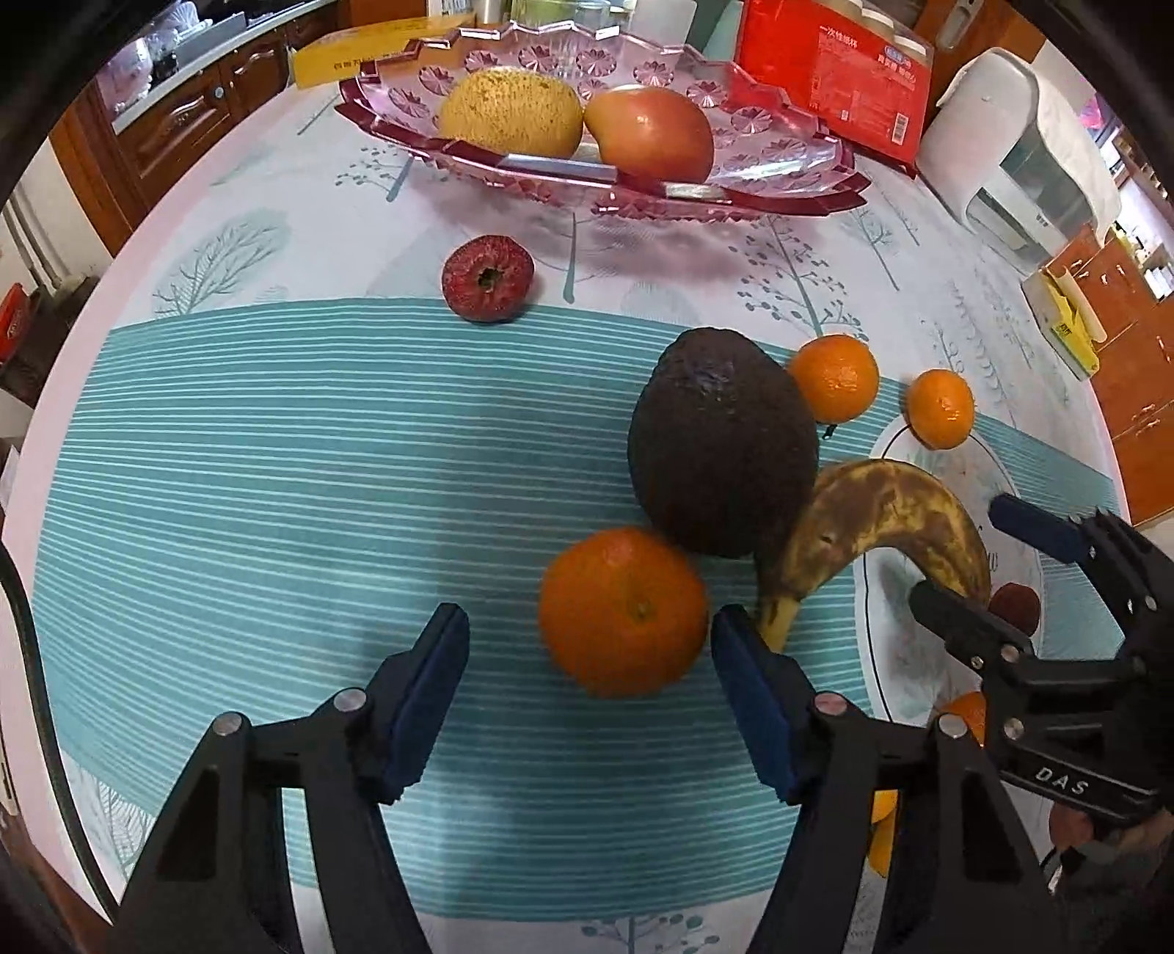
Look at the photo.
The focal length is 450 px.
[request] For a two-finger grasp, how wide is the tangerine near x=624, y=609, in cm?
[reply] Close to 4.3cm.
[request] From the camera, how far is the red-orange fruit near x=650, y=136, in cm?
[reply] The camera is 15.3cm from the red-orange fruit near x=650, y=136.
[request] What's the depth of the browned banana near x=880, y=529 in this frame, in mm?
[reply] Maybe 135mm.
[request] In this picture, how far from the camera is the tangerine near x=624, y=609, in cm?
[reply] The camera is 10.3cm from the tangerine near x=624, y=609.
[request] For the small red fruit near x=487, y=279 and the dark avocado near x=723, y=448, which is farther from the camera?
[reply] The small red fruit, by depth.
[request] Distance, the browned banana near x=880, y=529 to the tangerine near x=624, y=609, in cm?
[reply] It's about 10.2cm.
